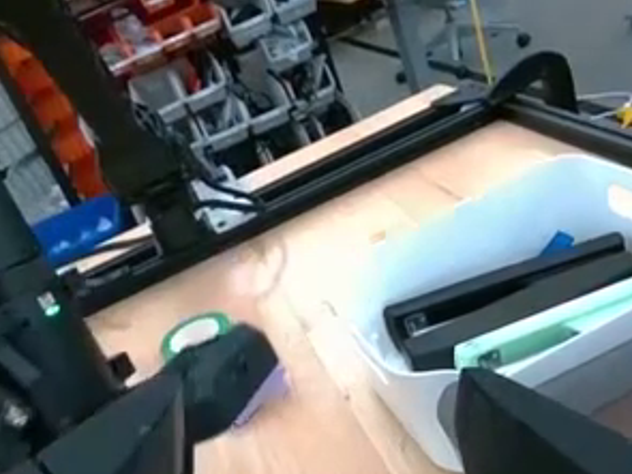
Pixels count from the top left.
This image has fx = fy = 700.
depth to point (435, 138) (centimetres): 76.6
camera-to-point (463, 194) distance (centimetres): 66.1
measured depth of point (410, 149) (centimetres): 76.1
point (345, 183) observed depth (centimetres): 75.1
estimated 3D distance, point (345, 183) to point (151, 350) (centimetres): 28.0
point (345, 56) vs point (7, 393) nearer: point (7, 393)
